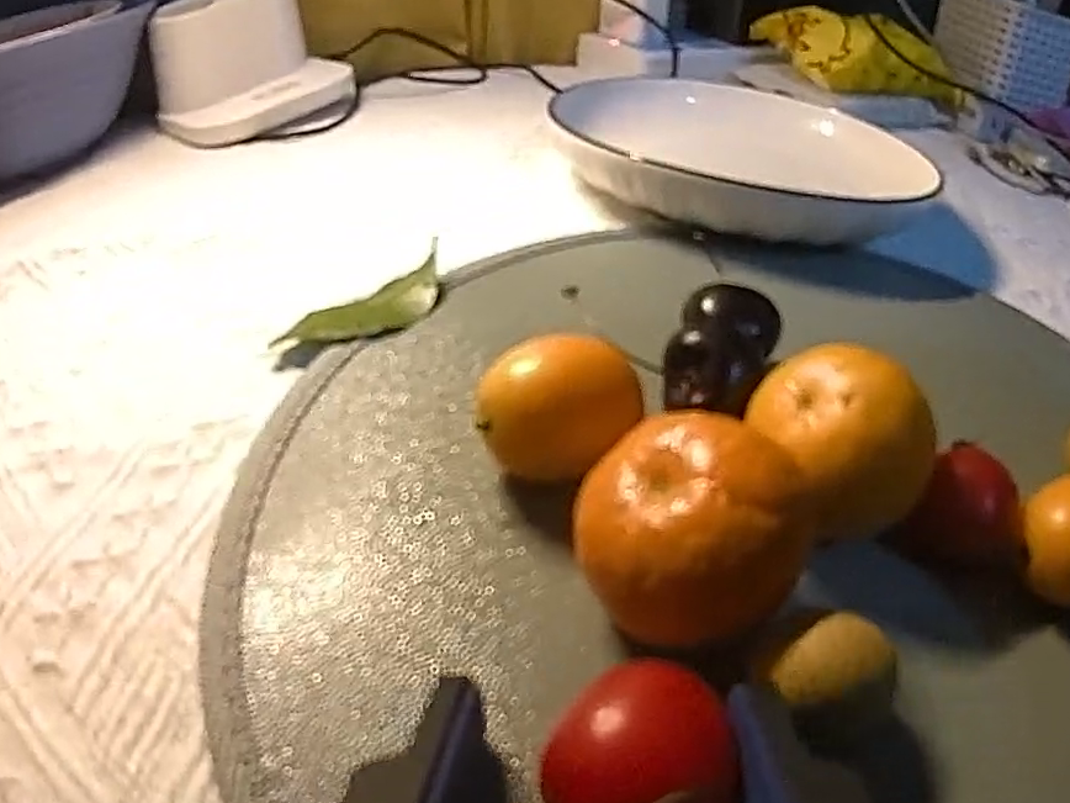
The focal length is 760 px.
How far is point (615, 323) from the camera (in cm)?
22.5
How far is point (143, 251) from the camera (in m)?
0.238
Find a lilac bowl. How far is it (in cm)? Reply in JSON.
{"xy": [46, 88], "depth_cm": 24.8}
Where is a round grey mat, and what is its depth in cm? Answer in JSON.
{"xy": [1038, 766], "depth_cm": 13.4}
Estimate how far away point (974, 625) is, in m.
0.158
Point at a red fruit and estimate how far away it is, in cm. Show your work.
Location: (640, 750)
Edge pixels: (538, 759), (737, 746)
Span in the image = sqrt((737 - 538)^2 + (759 - 746)^2) = 199 px
Physical span ≈ 2.9 cm
Depth = focal length * physical span / span in the image = 760 * 2.9 / 199 = 11.1 cm
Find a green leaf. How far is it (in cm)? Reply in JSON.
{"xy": [372, 310], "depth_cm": 21.5}
